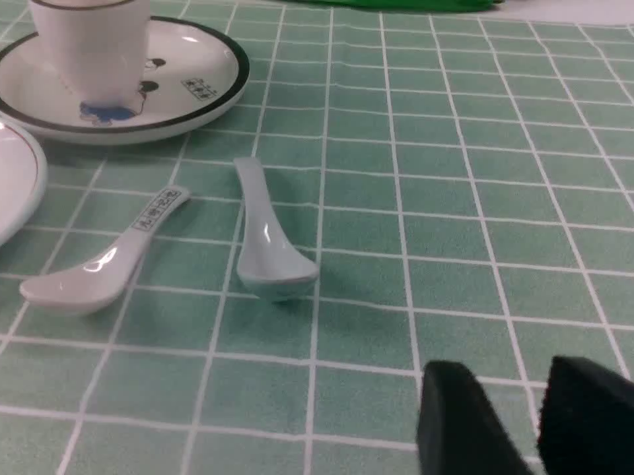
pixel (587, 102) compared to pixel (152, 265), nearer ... pixel (152, 265)
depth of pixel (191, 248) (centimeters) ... 33.2
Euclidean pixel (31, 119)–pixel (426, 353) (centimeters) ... 28.3
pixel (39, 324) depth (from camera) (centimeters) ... 28.3
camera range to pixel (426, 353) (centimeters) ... 28.7
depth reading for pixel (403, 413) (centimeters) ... 26.0
